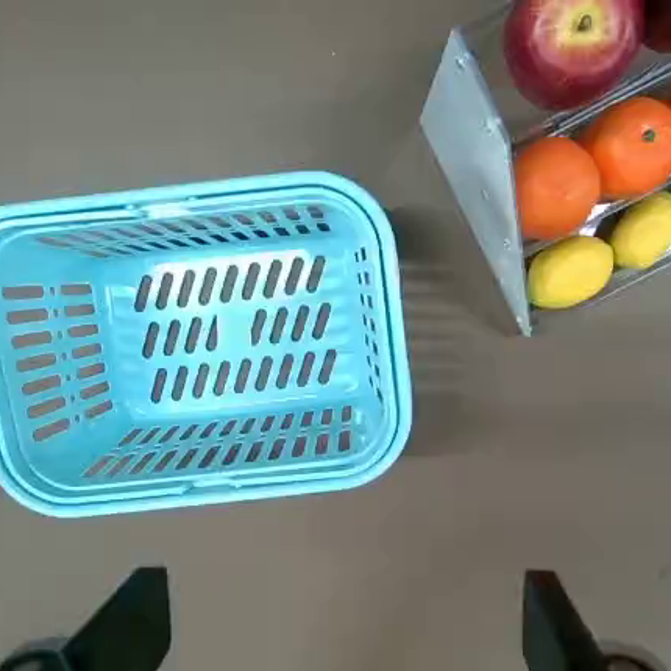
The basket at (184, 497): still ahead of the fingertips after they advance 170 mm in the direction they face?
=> Yes.
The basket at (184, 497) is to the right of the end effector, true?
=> No.
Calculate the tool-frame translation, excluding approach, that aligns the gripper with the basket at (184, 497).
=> Left 145 mm; down 73 mm.
